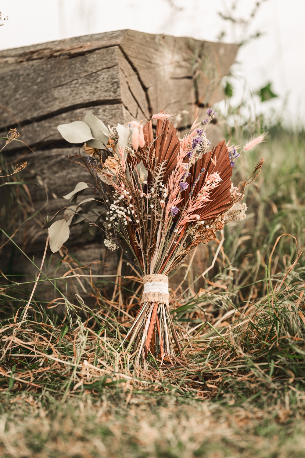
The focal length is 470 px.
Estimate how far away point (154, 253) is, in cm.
84.1
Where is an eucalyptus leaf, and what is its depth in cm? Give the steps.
Pixel: (122, 139)
Endpoints: (122, 125), (124, 160)
Size in pixels = √((124 - 122)² + (160 - 125)²) = 35 px
Real size ≈ 6.2 cm
Depth = focal length × real size / size in pixels = 470 × 6.2 / 35 = 83.3 cm
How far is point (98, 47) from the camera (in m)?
1.050
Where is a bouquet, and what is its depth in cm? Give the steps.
Pixel: (155, 205)
Endpoints: (153, 116), (162, 359)
Size in pixels = √((162 - 153)² + (359 - 116)²) = 243 px
Real size ≈ 43.8 cm
Depth = focal length × real size / size in pixels = 470 × 43.8 / 243 = 84.7 cm
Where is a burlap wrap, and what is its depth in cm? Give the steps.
Pixel: (155, 289)
Endpoints: (154, 302), (156, 273)
Size in pixels = √((156 - 154)² + (302 - 273)²) = 29 px
Real size ≈ 5.0 cm
Depth = focal length × real size / size in pixels = 470 × 5.0 / 29 = 81.0 cm
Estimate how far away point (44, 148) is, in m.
1.136
